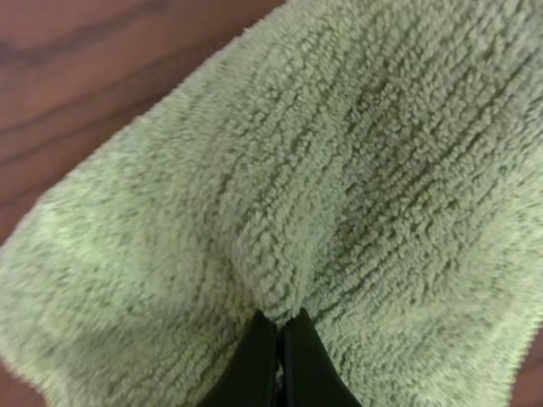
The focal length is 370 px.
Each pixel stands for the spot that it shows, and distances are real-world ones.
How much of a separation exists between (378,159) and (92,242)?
0.322ft

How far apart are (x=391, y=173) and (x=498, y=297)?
0.053 meters

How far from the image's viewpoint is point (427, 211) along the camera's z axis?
0.358 ft

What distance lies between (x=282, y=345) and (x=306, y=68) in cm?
7.9

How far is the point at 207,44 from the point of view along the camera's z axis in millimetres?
148

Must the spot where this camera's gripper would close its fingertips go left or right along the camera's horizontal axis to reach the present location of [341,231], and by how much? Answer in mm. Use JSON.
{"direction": "right", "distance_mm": 20}

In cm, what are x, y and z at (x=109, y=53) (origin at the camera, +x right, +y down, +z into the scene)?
(-6.8, -6.3, 15.5)

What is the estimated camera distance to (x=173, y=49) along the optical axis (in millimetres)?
151

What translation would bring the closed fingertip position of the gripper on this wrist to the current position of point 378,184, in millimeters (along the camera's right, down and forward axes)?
(32, -40, 18)

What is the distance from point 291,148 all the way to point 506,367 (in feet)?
0.326

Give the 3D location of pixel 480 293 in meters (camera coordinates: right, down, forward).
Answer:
(0.066, 0.028, 0.113)

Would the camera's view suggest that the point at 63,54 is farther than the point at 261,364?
Yes

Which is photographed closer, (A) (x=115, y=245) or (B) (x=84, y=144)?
(A) (x=115, y=245)

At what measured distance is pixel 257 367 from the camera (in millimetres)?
64

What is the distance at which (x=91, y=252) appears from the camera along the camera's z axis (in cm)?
12.5

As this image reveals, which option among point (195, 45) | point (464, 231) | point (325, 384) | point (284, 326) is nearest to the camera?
point (325, 384)

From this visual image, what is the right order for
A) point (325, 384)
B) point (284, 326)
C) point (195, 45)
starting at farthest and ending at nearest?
point (195, 45) → point (284, 326) → point (325, 384)

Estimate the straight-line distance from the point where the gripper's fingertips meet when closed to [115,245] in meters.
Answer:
0.065

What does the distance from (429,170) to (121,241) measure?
0.102m

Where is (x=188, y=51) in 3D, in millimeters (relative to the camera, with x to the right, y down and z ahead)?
(-34, -62, 150)

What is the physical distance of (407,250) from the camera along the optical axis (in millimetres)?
109

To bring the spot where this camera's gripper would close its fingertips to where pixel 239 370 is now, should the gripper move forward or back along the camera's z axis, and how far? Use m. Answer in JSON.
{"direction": "back", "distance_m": 0.032}

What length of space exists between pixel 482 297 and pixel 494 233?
0.068 ft

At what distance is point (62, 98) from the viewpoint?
157mm

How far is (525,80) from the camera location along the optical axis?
0.347 feet

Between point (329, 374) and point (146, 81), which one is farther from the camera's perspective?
point (146, 81)

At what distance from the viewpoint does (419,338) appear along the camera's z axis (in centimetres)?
11.2
